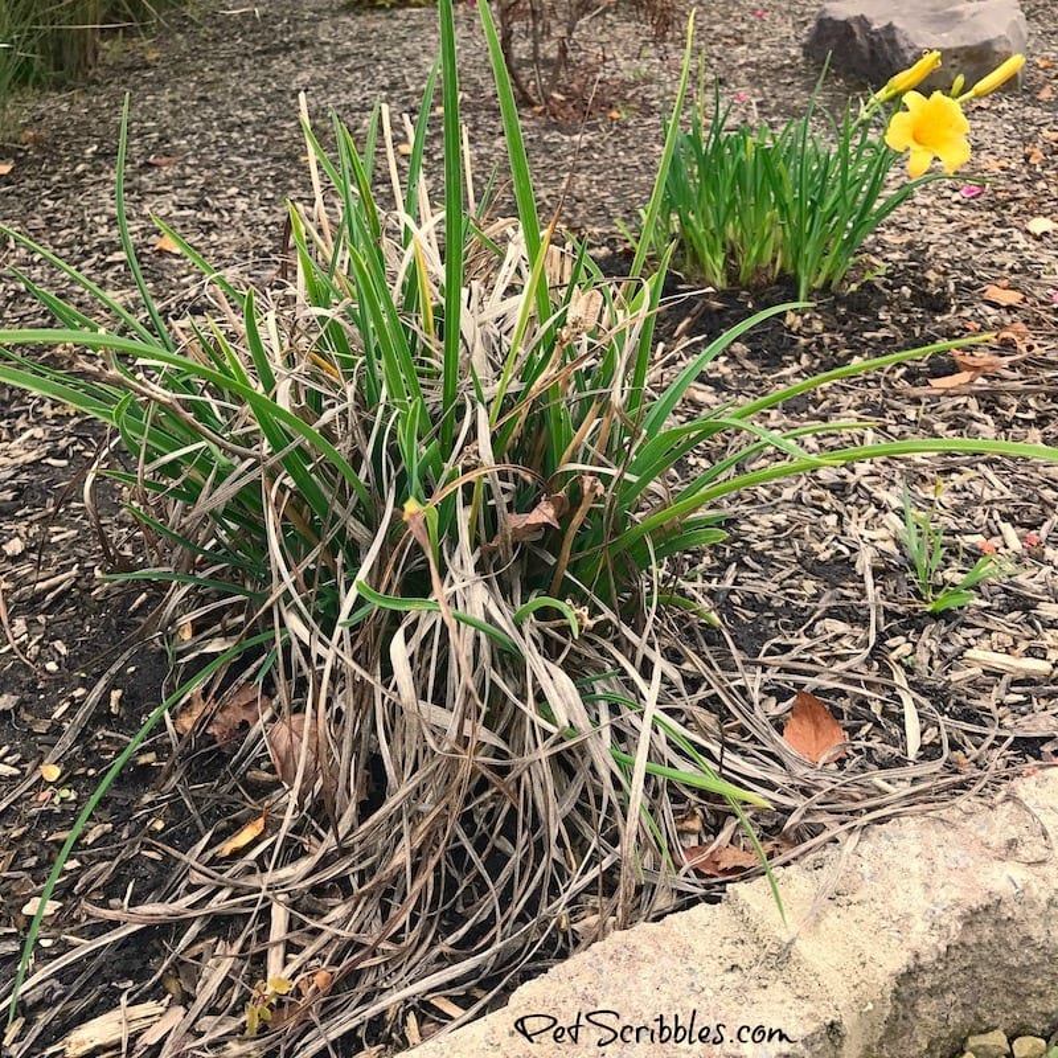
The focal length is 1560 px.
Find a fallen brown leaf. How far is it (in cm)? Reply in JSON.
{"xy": [224, 713], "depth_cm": 105.3}
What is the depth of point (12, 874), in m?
0.980
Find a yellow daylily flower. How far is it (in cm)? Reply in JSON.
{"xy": [930, 132], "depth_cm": 119.9}
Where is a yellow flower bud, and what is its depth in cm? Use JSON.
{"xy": [996, 77], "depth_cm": 120.2}
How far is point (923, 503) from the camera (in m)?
1.245
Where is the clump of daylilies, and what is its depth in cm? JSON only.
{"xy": [806, 181], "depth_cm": 135.9}
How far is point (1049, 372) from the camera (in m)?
1.383
